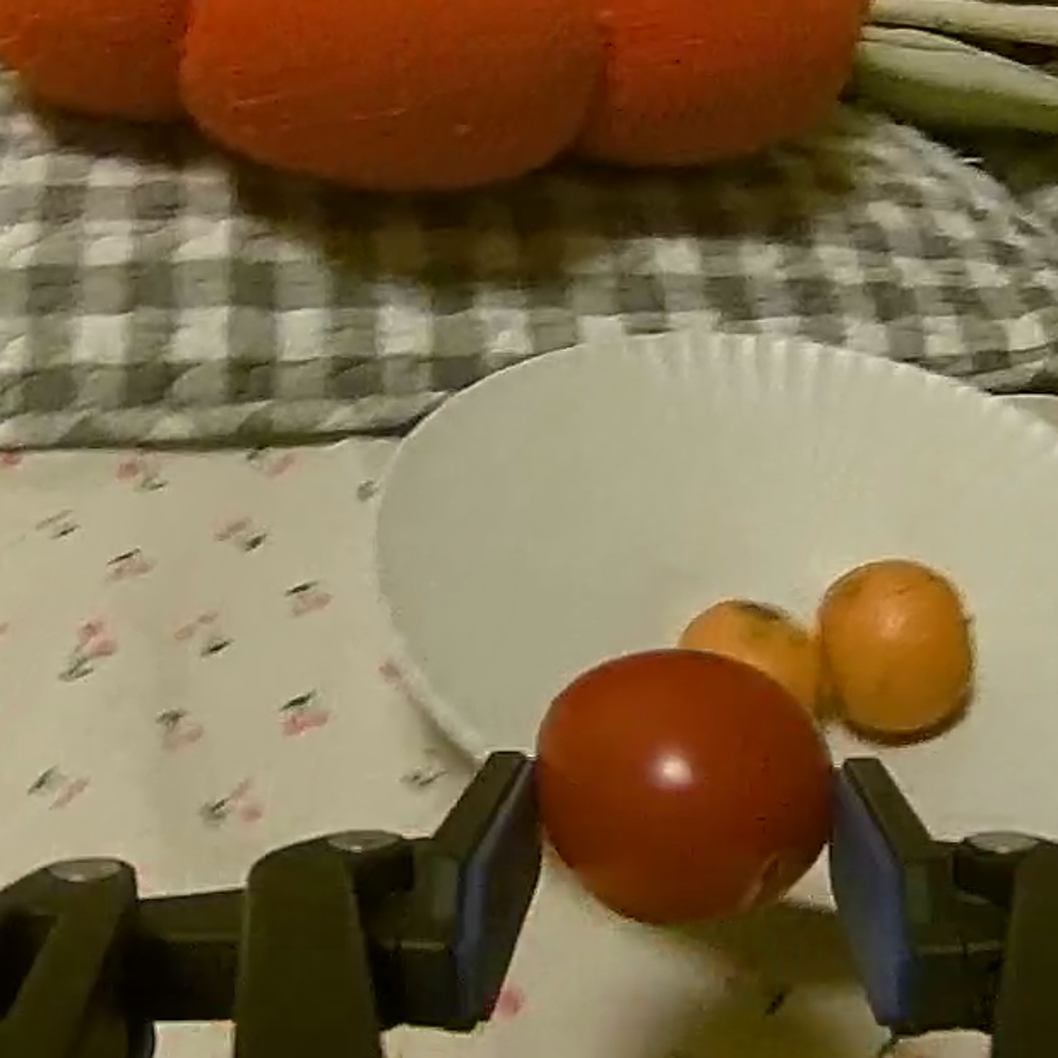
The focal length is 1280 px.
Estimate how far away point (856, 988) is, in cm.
24.9
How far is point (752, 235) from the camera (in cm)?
44.3
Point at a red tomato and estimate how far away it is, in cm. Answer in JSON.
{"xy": [683, 786], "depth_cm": 14.0}
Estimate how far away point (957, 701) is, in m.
0.30
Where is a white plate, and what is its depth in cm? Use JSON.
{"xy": [534, 517], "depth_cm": 32.8}
